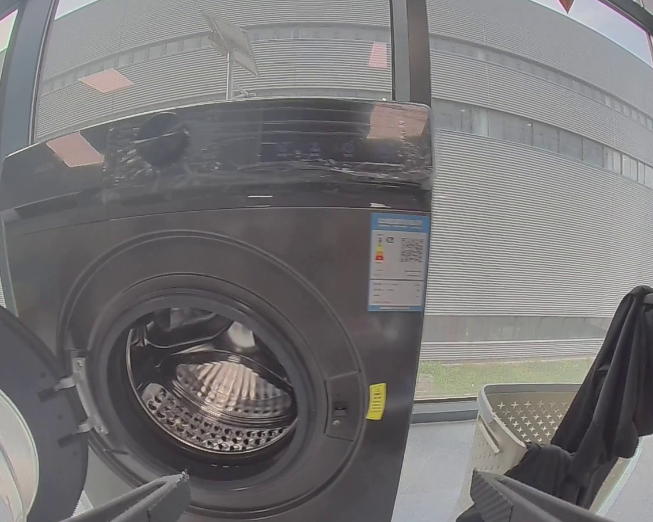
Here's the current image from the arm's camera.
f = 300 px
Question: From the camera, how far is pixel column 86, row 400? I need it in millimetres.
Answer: about 347 millimetres

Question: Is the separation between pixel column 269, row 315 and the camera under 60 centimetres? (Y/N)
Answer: Y

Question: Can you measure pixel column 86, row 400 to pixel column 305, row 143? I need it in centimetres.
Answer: about 47.6 centimetres

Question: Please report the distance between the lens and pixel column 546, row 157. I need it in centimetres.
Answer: about 98.8 centimetres

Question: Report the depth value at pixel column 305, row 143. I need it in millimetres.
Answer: about 315 millimetres

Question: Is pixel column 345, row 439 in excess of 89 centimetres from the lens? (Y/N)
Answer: N

